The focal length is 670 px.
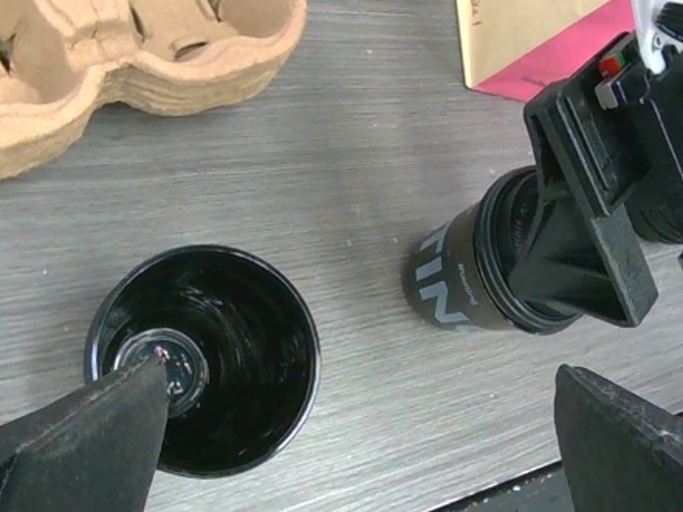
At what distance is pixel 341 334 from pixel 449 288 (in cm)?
7.5

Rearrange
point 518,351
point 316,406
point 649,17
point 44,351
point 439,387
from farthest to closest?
point 518,351, point 439,387, point 316,406, point 44,351, point 649,17

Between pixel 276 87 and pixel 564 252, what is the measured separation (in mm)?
217

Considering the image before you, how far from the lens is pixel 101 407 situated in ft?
0.38

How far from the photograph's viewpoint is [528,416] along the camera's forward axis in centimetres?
45.8

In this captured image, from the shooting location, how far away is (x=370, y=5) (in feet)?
1.54

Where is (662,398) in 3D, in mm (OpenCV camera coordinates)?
(261, 116, 525)

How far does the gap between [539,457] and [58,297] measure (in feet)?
1.07

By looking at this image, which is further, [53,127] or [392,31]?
[392,31]

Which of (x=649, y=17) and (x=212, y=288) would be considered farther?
(x=212, y=288)

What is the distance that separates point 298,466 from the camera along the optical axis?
0.37 meters

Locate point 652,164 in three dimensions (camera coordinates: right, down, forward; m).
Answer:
(0.115, -0.034, 0.244)

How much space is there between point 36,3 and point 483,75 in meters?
0.30

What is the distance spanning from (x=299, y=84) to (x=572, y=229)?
0.22 metres

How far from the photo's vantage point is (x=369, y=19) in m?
0.47

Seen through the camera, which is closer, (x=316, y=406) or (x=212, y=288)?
(x=212, y=288)

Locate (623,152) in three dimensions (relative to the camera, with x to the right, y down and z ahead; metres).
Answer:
(0.106, -0.039, 0.248)

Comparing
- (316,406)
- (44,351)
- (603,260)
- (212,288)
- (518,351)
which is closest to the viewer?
(603,260)

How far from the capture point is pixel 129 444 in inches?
4.96

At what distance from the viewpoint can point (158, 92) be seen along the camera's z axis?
1.032 ft

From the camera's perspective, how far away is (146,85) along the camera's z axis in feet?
1.02

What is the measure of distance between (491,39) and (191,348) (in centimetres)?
30.5

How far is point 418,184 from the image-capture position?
0.46m
